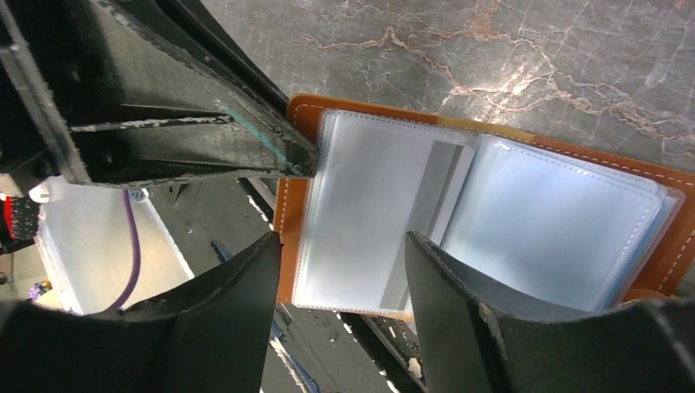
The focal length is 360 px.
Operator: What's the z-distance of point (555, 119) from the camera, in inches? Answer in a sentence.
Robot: Point (555, 119) is at a depth of 5.4 in.
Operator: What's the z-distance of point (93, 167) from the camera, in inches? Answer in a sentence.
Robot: Point (93, 167) is at a depth of 4.8 in.
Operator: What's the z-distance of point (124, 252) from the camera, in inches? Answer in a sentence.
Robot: Point (124, 252) is at a depth of 16.9 in.
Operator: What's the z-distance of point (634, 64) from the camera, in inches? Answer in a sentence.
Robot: Point (634, 64) is at a depth of 4.8 in.
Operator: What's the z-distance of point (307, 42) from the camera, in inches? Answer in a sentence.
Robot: Point (307, 42) is at a depth of 8.3 in.
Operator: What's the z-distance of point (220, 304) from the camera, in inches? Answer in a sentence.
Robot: Point (220, 304) is at a depth of 3.0 in.
